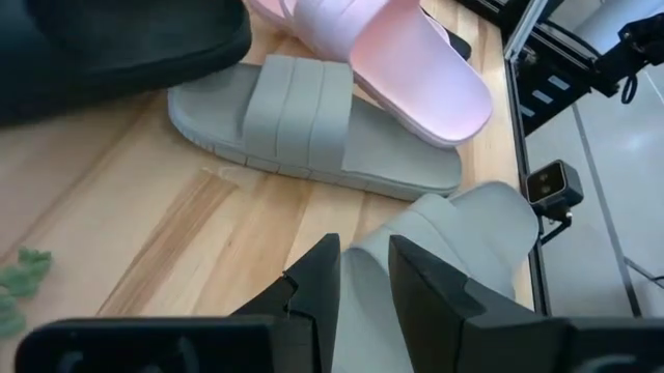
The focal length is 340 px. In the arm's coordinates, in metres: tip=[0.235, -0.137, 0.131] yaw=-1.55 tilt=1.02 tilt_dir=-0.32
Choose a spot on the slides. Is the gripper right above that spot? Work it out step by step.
Slides: at (213, 112)
Where the gripper would land: (244, 329)
Gap right in the image: about -0.055 m
Gap up in the image: about 0.147 m
Image right, in the arm's axes = (cos(yaw), sin(yaw)) = (cos(-1.55), sin(-1.55)) = (0.021, -1.000)
Image up, in the arm's axes = (-sin(yaw), cos(yaw)) = (1.000, 0.021)
Move = gap right * image right + gap up * image up = -0.055 * (0.021, -1.000) + 0.147 * (1.000, 0.021) = (0.146, 0.058) m
New position = tip + move = (0.235, -0.137) + (0.146, 0.058) = (0.381, -0.079) m
Distance to move = sqrt(0.146^2 + 0.058^2) = 0.157 m
Lined up (within 0.02 m)? 0.157 >= 0.02, so no
